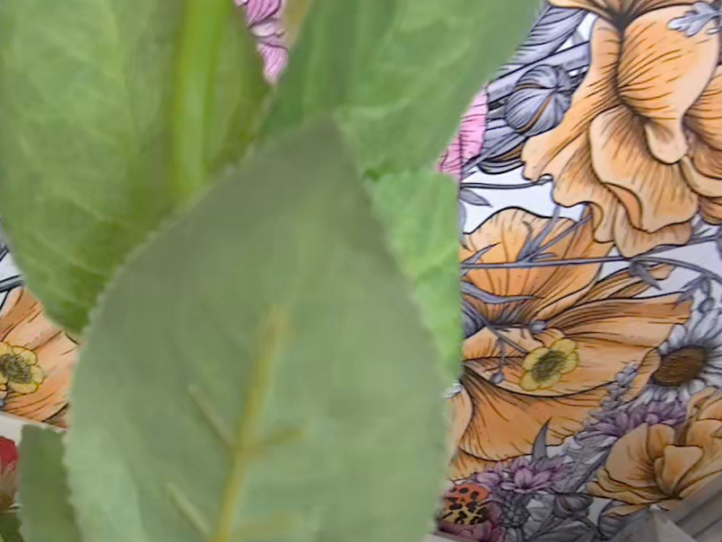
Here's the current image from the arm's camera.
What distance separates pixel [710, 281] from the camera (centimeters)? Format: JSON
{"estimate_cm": 68.5}
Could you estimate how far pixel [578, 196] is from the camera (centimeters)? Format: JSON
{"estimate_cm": 59.1}
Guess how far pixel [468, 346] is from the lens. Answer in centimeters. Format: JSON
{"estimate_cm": 65.3}
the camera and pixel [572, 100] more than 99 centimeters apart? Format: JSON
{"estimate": false}
